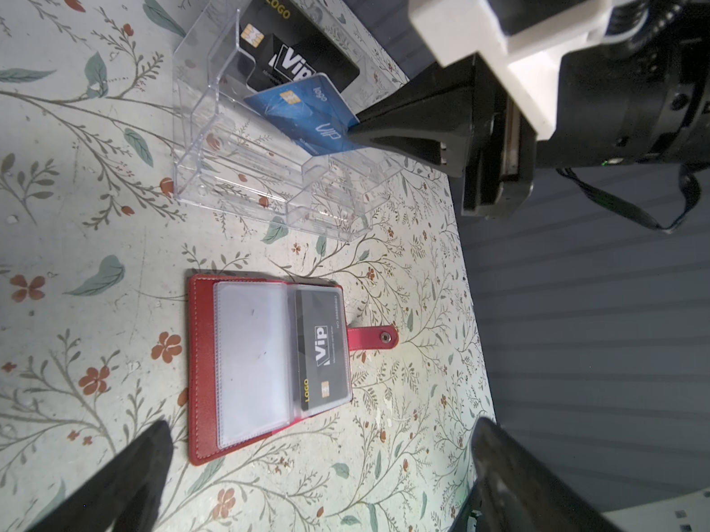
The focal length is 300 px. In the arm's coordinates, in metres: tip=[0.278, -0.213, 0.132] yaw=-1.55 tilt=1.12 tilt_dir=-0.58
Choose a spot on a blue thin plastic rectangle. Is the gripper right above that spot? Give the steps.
Blue thin plastic rectangle: pixel (299, 116)
Going straight down, the gripper lands at: (159, 414)
Offset right in the image: about 0.022 m
Offset up in the image: about 0.163 m
Image right, in the arm's axes = (cos(yaw), sin(yaw)) = (cos(-1.55), sin(-1.55)) = (0.021, -1.000)
Image up, in the arm's axes = (-sin(yaw), cos(yaw)) = (1.000, 0.021)
Move = offset right * image right + offset up * image up = 0.022 * (0.021, -1.000) + 0.163 * (1.000, 0.021) = (0.163, -0.019) m
Goal = tip + move = (0.278, -0.213) + (0.163, -0.019) = (0.441, -0.232) m
Distance to move = sqrt(0.163^2 + (-0.019)^2) = 0.164 m
Lined up (within 0.02 m)? 0.164 >= 0.02, so no
